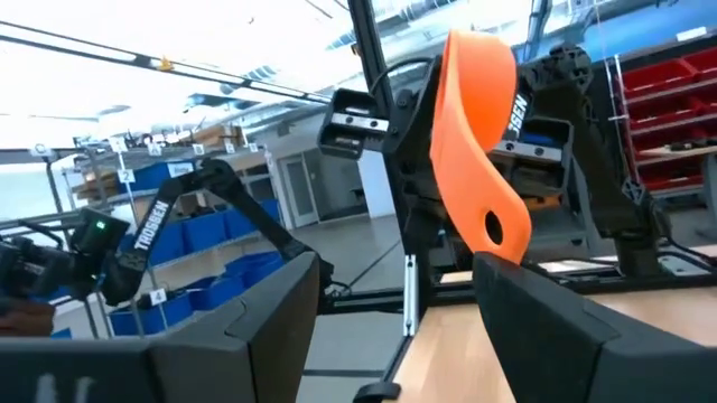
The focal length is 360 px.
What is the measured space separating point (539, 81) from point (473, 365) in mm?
365

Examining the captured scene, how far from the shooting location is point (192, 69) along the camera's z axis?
11.090 feet

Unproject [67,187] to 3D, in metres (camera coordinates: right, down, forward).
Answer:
(-2.365, -0.130, 2.915)

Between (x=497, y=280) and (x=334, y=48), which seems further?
(x=334, y=48)

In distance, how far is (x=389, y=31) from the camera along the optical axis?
12.919 ft

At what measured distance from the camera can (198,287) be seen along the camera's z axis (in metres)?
3.252

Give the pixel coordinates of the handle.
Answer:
(482, 133)

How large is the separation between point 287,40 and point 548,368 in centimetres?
431.5

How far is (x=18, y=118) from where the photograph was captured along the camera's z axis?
3418 millimetres

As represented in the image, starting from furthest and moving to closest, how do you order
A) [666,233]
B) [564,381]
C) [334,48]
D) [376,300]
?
[334,48], [376,300], [666,233], [564,381]

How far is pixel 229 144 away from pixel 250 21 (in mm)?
1215

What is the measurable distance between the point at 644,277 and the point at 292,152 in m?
4.568

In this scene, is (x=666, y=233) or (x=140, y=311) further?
(x=140, y=311)

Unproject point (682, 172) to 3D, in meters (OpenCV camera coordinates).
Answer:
(2.887, -0.273, 3.206)

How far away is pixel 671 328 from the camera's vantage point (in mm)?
449

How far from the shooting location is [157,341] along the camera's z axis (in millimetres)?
37

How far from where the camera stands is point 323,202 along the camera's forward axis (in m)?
4.971

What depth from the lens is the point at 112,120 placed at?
12.883 feet
